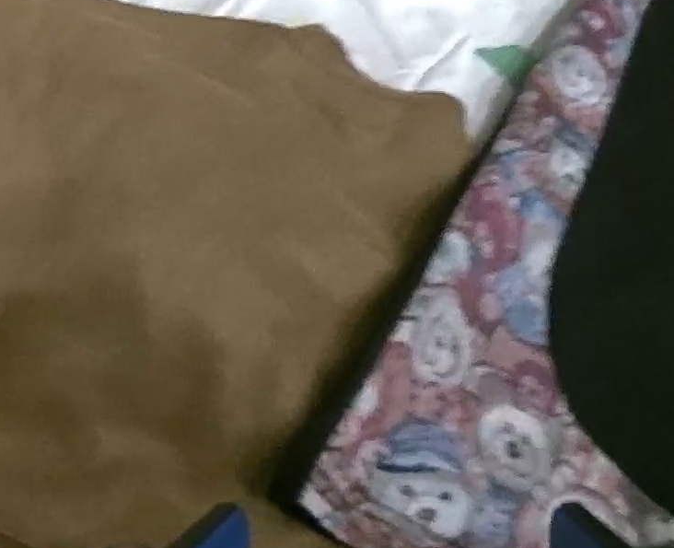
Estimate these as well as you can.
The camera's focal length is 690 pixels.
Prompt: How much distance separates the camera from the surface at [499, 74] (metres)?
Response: 0.352

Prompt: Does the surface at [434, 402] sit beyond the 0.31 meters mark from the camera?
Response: nope

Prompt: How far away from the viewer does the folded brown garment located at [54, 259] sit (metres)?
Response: 0.245

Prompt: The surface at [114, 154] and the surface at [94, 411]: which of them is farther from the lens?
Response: surface at [114, 154]

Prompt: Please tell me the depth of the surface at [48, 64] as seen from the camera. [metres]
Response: 0.299

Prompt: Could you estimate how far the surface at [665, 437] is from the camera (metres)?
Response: 0.270

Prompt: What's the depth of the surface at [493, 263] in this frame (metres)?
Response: 0.278

